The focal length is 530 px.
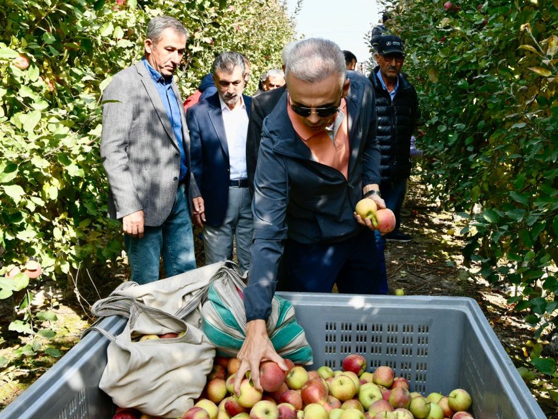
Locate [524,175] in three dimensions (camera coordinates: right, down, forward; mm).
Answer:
(923, -127, 1920)

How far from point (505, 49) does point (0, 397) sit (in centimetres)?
349

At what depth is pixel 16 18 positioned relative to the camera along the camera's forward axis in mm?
2630

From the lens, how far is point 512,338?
11.9 feet

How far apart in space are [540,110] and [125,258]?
466cm

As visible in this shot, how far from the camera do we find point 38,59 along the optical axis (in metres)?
3.00

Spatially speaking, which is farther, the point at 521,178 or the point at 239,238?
the point at 239,238

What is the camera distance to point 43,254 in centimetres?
296

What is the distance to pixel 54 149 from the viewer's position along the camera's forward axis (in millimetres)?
2472

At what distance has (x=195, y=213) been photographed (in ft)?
12.2

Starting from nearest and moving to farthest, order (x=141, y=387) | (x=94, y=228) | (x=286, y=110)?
(x=141, y=387) → (x=286, y=110) → (x=94, y=228)

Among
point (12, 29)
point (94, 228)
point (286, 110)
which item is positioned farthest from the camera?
point (94, 228)

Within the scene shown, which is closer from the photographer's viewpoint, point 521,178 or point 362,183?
point 521,178

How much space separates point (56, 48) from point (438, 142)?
343cm

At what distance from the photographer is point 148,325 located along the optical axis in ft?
5.79

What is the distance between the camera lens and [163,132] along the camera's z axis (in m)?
3.24

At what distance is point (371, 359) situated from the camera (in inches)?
75.3

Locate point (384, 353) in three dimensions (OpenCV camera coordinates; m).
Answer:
(0.38, 0.52, 1.89)

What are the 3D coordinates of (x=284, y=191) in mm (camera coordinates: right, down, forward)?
(22, -67, 1982)

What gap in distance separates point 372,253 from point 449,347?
0.67 metres

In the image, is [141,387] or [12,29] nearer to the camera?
[141,387]

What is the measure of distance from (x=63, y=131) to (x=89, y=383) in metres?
1.21

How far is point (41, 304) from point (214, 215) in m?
1.46
